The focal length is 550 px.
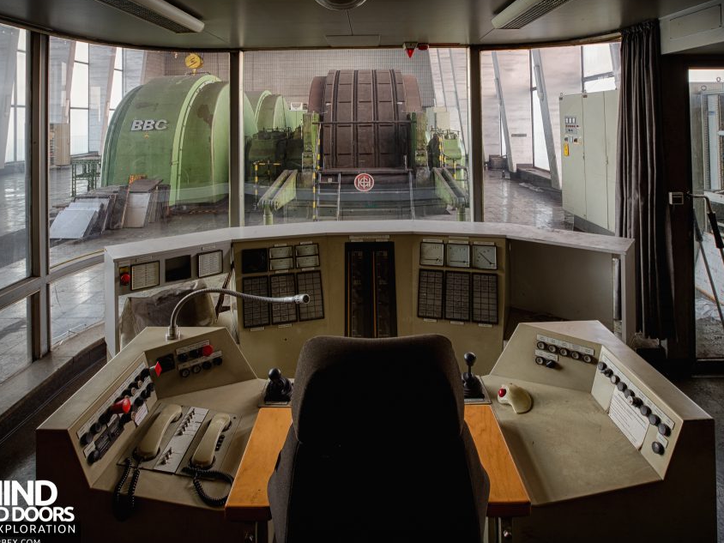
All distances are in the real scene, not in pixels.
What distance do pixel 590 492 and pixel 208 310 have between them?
2214mm

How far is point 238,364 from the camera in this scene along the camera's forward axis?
2.35 metres

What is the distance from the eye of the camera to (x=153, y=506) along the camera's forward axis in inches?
63.1

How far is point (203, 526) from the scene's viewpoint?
1.60 metres

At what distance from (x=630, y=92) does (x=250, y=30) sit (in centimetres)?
281

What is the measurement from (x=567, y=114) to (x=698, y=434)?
400 centimetres

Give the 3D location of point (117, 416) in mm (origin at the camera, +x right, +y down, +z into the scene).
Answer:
(-803, 475, 1804)

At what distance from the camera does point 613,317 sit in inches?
110

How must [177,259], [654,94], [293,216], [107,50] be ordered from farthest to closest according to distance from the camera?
[293,216] > [107,50] > [654,94] > [177,259]

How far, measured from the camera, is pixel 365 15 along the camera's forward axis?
3631 millimetres

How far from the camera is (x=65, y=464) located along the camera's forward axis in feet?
5.17

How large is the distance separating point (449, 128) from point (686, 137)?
6.10ft

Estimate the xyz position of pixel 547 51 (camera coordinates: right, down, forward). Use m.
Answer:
(1.67, -1.98, 4.86)

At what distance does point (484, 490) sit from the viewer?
4.11 feet

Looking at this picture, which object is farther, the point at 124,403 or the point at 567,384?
the point at 567,384

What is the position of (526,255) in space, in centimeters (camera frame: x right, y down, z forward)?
(95, -10, 316)

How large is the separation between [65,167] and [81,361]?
149 cm

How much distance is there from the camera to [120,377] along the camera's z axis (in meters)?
1.89

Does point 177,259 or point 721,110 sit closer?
point 177,259

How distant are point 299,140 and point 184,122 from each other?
1136 millimetres

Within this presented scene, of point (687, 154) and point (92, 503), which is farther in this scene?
point (687, 154)

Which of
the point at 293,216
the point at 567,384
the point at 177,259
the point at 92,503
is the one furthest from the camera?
the point at 293,216

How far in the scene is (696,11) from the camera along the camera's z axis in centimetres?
345
